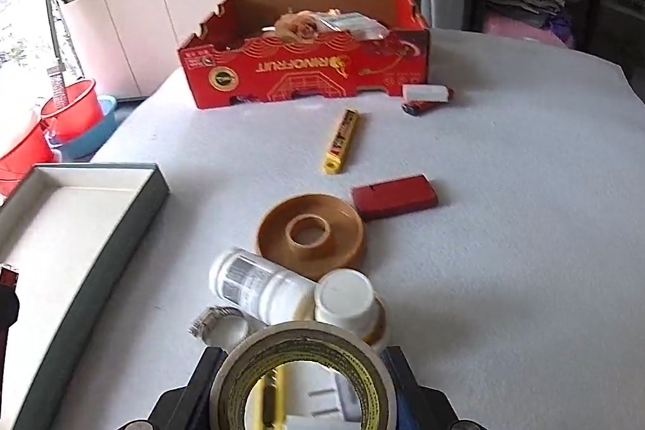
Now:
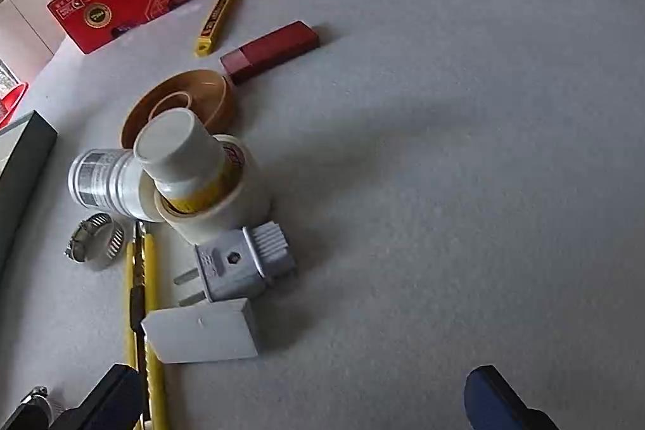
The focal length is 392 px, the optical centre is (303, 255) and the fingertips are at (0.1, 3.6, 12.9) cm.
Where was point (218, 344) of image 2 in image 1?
out of view
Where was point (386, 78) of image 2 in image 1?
[487, 255]
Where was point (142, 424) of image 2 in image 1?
out of view
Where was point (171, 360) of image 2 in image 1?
out of view
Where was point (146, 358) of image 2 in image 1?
out of view
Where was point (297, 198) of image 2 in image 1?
[409, 348]
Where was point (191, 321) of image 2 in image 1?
out of view
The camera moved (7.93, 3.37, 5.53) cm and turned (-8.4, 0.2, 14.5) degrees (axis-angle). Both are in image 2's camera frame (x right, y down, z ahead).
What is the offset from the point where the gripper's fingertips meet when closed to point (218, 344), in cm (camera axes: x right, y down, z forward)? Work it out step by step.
Same point in image 1: out of view, so can't triangulate
Depth by eye ≈ 15.6 cm
Right of the camera ≈ -3.5 cm
Down from the camera ≈ 3.7 cm
From the fingertips = (right, down, depth) - fingertips = (-3.5, 3.7, 15.6) - (0.1, 3.6, 12.9) = (-3.6, 0.1, 2.7) cm
Between the fingers? no
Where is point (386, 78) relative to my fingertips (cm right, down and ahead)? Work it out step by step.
Same point in image 1: (487, 255)
Lens distortion: too large to triangulate
Depth by eye ≈ 21.5 cm
Right of the camera ≈ 5.0 cm
Down from the camera ≈ -10.7 cm
From the fingertips = (right, down, depth) - fingertips = (5.0, -10.7, 21.5) - (0.1, 3.6, 12.9) = (4.9, -14.3, 8.6) cm
Between the fingers? no
